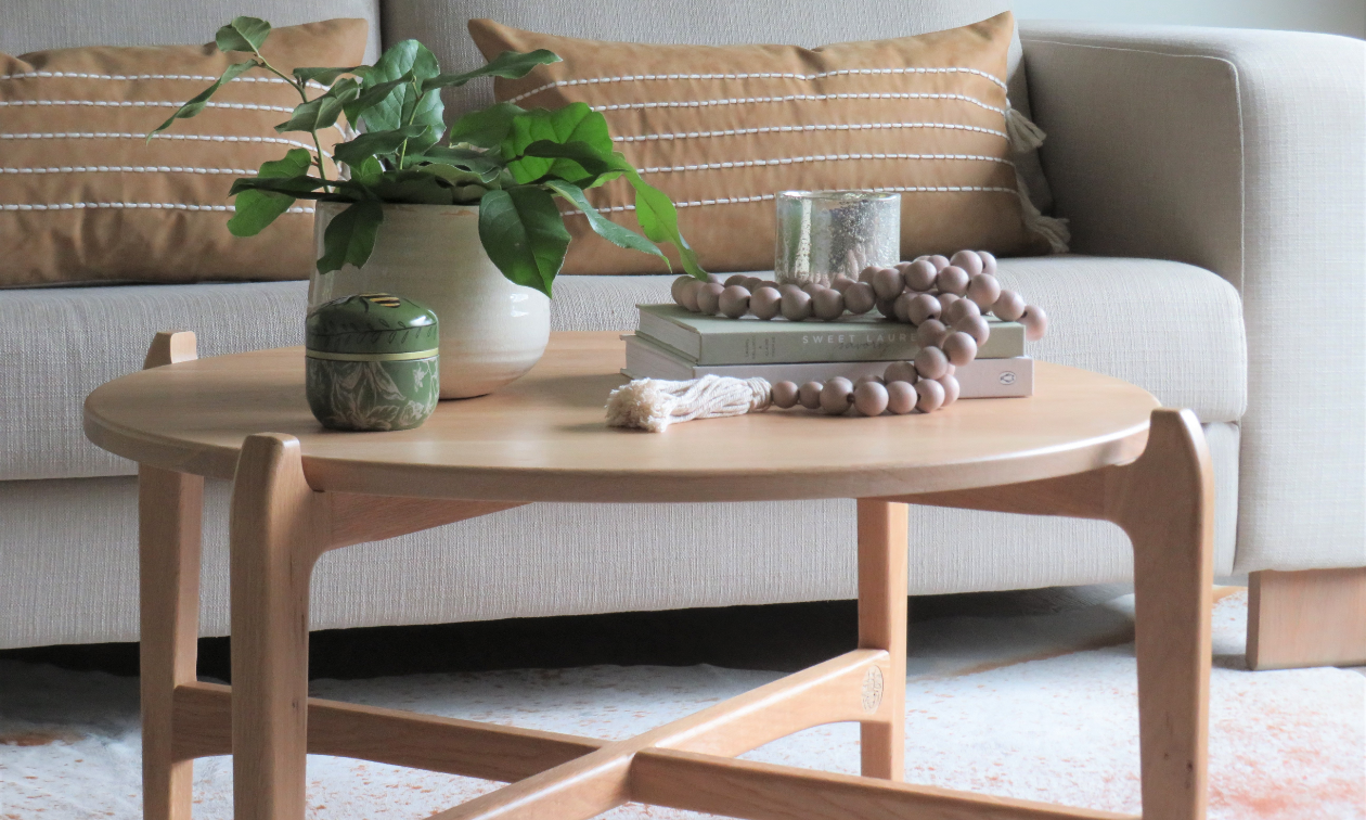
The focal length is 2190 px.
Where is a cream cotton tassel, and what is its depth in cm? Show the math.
Pixel: (684, 400)
Edge pixels: (607, 409), (771, 393)
Size in pixels = sqrt((771 - 607)**2 + (409 - 393)**2) = 165 px
True size ~ 10.6 cm
Distance = focal length * true size / size in pixels = 2190 * 10.6 / 165 = 140.7 cm
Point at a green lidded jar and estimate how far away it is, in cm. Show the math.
Pixel: (372, 362)
Edge pixels: (360, 294), (383, 430)
Size in pixels = sqrt((383 - 360)**2 + (430 - 294)**2) = 138 px
True size ~ 8.6 cm
Distance = focal length * true size / size in pixels = 2190 * 8.6 / 138 = 136.5 cm
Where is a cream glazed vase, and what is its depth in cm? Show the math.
Pixel: (448, 290)
Edge pixels: (320, 203), (539, 358)
Size in pixels = sqrt((539 - 320)**2 + (358 - 203)**2) = 268 px
True size ~ 18.3 cm
Distance = focal length * true size / size in pixels = 2190 * 18.3 / 268 = 149.5 cm
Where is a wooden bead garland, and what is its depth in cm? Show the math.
Pixel: (899, 299)
Edge pixels: (675, 299), (1046, 327)
Size in pixels = sqrt((1046 - 675)**2 + (327 - 299)**2) = 372 px
True size ~ 25.9 cm
Distance = focal length * true size / size in pixels = 2190 * 25.9 / 372 = 152.5 cm
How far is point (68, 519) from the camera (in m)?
2.063
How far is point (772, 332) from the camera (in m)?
1.494
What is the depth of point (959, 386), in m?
1.510
